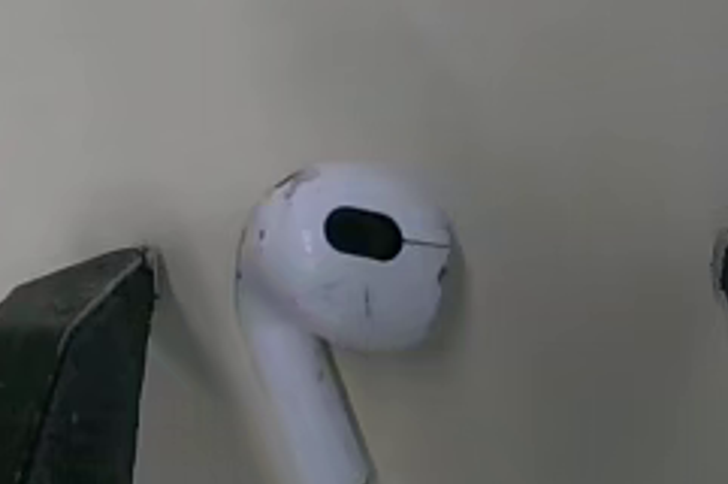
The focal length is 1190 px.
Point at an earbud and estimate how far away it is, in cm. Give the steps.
Position in the image: (348, 249)
Opposite edges: (285, 440), (376, 167)
Size in the image = √((376 − 285)² + (440 − 167)²) = 288 px
Real size ≈ 2.6 cm
Depth = focal length × real size / size in the image = 1190 × 2.6 / 288 = 10.7 cm
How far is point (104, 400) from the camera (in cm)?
8.5
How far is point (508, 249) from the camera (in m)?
0.106
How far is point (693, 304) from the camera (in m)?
0.108
